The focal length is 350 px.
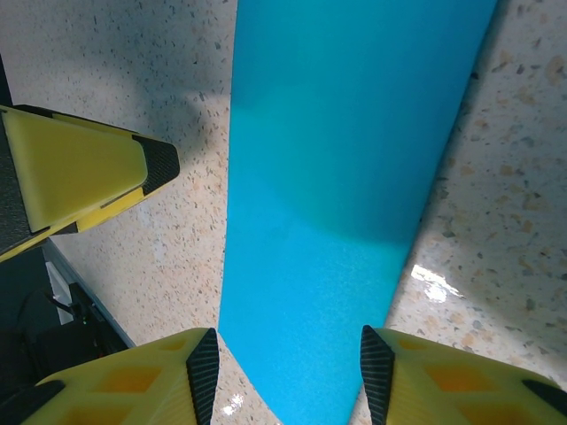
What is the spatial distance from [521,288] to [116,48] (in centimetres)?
25.3

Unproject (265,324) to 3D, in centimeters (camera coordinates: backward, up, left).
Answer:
(-17.7, -5.5, 1.0)

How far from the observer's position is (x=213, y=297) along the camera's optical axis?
21.1 cm

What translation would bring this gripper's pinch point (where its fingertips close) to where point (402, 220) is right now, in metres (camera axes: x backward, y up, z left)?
(-0.016, 0.033, -0.036)

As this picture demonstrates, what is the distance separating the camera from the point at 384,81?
0.336ft

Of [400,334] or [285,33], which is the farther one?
[285,33]

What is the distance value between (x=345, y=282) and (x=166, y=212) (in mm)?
142

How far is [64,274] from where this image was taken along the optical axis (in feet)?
1.830

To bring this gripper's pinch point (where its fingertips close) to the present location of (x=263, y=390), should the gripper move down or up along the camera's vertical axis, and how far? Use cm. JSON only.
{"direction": "down", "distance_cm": 6.3}

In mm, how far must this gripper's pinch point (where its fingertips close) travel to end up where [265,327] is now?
88

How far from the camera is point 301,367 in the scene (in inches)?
6.43

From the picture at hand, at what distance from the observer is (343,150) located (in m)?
0.119

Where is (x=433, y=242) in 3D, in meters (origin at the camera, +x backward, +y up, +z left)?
(-0.104, -0.008, -0.045)

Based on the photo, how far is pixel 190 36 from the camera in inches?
6.48

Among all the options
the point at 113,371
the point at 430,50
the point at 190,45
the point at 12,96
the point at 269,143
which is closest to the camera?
the point at 113,371

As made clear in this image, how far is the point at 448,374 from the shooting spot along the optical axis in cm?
6.8

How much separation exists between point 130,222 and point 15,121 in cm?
19.4

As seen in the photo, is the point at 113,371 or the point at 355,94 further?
the point at 355,94

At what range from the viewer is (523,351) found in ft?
0.305

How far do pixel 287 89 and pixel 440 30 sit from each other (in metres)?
0.057

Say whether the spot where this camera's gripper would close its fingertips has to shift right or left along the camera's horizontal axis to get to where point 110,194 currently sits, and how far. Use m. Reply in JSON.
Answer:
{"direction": "left", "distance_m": 0.060}

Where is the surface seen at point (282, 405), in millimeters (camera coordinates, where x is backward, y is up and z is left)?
(-184, -101, 1)

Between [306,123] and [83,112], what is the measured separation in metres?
0.260

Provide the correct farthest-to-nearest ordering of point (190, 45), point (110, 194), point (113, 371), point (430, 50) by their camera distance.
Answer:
point (190, 45)
point (110, 194)
point (430, 50)
point (113, 371)

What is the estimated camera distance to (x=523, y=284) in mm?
89

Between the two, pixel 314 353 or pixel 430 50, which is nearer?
pixel 430 50

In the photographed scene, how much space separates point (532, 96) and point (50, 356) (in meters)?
0.485
